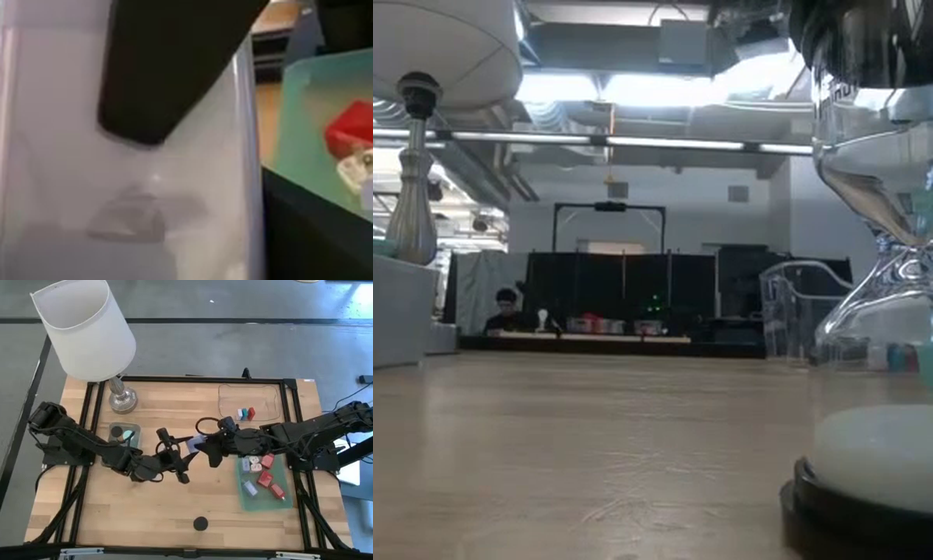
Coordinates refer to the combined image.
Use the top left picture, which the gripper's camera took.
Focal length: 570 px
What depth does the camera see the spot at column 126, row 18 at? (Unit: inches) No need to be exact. 3 inches.
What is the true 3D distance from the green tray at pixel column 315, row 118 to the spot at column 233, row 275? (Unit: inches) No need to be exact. The distance is about 17 inches.
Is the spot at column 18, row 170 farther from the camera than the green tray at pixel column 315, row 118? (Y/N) N
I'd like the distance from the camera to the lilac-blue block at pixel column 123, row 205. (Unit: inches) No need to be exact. About 4 inches.
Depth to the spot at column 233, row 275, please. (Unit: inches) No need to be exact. It's roughly 4 inches from the lens.
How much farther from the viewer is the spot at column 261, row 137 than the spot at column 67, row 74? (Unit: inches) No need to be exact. It's 18 inches farther away.
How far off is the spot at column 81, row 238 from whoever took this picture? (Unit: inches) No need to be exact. Around 3 inches.
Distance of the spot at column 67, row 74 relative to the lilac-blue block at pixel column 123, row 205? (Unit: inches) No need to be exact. Estimated: 1 inch.
